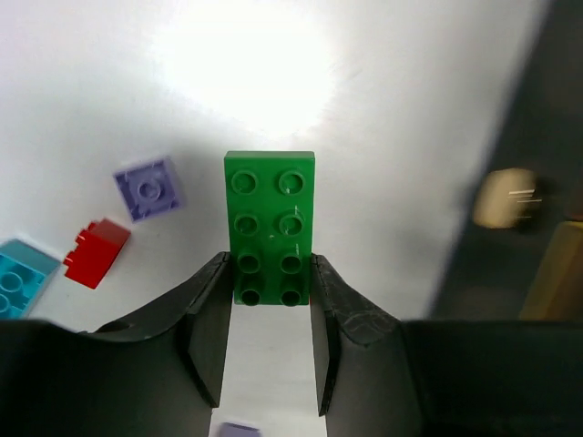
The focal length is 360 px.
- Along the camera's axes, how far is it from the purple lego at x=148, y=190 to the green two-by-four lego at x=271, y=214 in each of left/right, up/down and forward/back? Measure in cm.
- 7.7 centimeters right / 1.6 centimeters down / 7.7 centimeters back
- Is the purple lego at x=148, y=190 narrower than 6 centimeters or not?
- Yes
